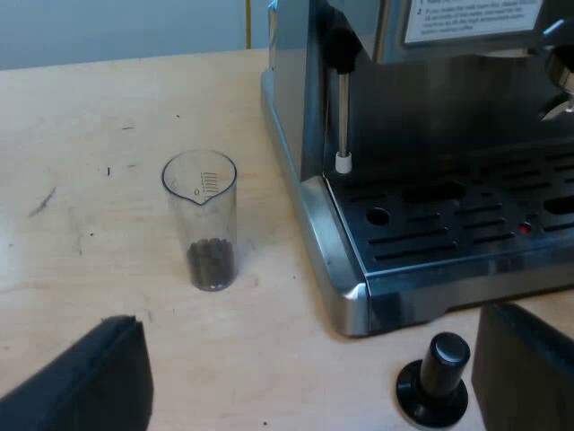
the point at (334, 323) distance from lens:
0.413 m.
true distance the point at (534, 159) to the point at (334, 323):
0.238 m.
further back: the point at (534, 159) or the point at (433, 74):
The point at (534, 159).
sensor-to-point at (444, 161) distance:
0.480 m.
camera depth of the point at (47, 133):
0.573 m.
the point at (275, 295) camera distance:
0.446 m.
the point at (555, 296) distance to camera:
0.456 m.
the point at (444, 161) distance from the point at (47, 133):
0.403 m.
